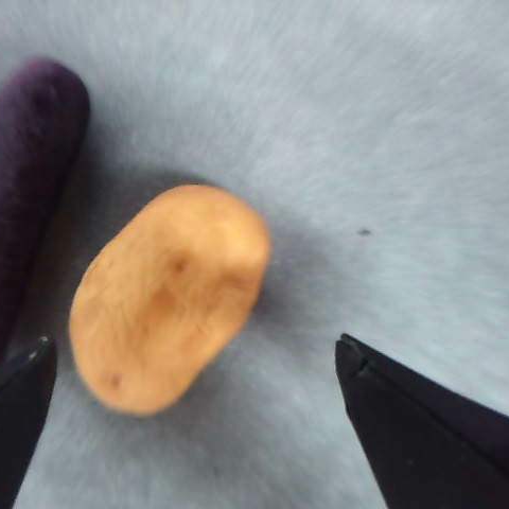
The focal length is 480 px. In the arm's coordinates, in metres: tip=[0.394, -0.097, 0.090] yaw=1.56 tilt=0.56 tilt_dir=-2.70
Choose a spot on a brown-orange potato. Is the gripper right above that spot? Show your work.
Brown-orange potato: pixel (168, 297)
Spot straight below the gripper: (249, 341)
Offset right in the image ≈ -0.018 m
Offset up in the image ≈ 0.018 m
Image right, in the arm's axes = (cos(yaw), sin(yaw)) = (cos(1.56), sin(1.56)) = (0.011, 1.000)
Image up, in the arm's axes = (-sin(yaw), cos(yaw)) = (-1.000, 0.011)
Move = offset right * image right + offset up * image up = -0.018 * (0.011, 1.000) + 0.018 * (-1.000, 0.011) = (-0.018, -0.018) m
Target = tip + move = (0.394, -0.097) + (-0.018, -0.018) = (0.376, -0.115) m
Length of the move = sqrt((-0.018)^2 + (-0.018)^2) = 0.025 m
Lined up (within 0.02 m)? 0.025 >= 0.02, so no
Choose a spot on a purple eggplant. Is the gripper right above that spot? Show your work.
Purple eggplant: pixel (11, 211)
Spot straight below the gripper: (249, 341)
Offset right in the image ≈ -0.096 m
Offset up in the image ≈ 0.057 m
Image right, in the arm's axes = (cos(yaw), sin(yaw)) = (cos(1.56), sin(1.56)) = (0.011, 1.000)
Image up, in the arm's axes = (-sin(yaw), cos(yaw)) = (-1.000, 0.011)
Move = offset right * image right + offset up * image up = -0.096 * (0.011, 1.000) + 0.057 * (-1.000, 0.011) = (-0.058, -0.095) m
Target = tip + move = (0.394, -0.097) + (-0.058, -0.095) = (0.336, -0.192) m
Length of the move = sqrt((-0.058)^2 + (-0.095)^2) = 0.111 m
Lined up (within 0.02 m)? 0.111 >= 0.02, so no
